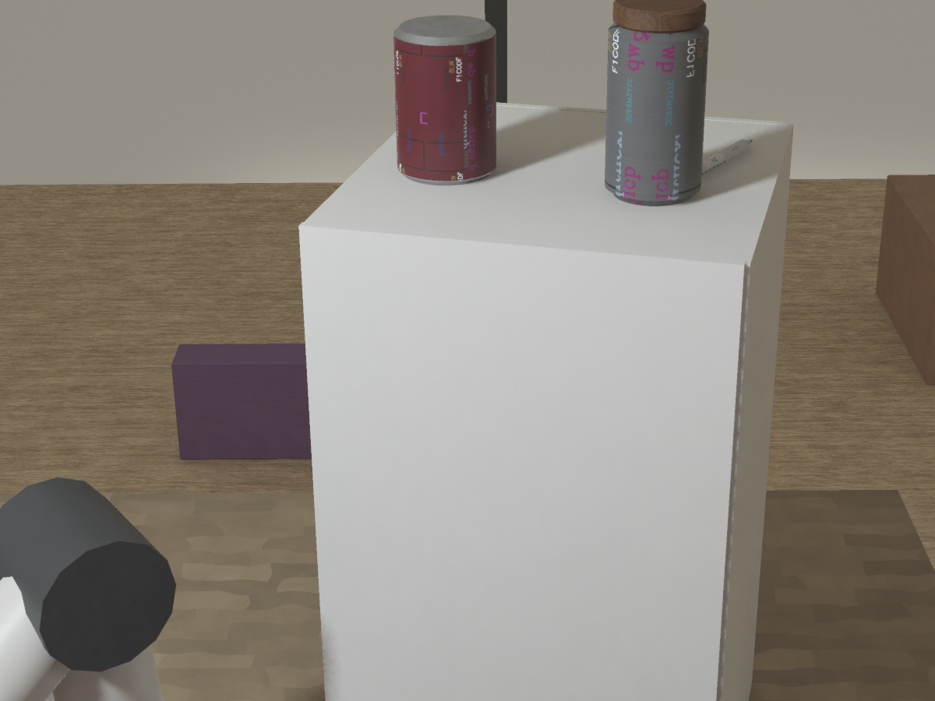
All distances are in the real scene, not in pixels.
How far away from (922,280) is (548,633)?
3.056 meters

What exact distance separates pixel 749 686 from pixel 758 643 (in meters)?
0.089

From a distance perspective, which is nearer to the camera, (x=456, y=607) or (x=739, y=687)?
(x=456, y=607)

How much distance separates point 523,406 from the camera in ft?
3.809

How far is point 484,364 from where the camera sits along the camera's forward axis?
115.5 centimetres

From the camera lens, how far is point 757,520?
1418 millimetres

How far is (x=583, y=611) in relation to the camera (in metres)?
1.218

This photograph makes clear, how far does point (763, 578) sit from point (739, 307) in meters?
0.720

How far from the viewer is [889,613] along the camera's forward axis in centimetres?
168.4

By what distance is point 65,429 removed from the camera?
3.887m

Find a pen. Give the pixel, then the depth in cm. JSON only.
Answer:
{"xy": [725, 155], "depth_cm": 125.6}

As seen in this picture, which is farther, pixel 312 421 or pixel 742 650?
pixel 742 650

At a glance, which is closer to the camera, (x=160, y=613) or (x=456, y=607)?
(x=160, y=613)

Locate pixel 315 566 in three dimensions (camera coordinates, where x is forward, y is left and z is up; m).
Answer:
(1.774, 0.162, -0.229)

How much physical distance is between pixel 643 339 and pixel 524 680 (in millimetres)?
302

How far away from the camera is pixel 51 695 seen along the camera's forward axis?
1.553 meters

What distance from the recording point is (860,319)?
441.2 cm

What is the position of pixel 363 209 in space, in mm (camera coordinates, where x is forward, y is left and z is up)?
(1179, 73, 100)
